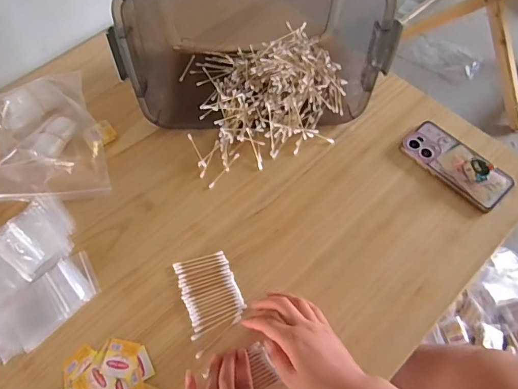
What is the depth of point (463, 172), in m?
0.628
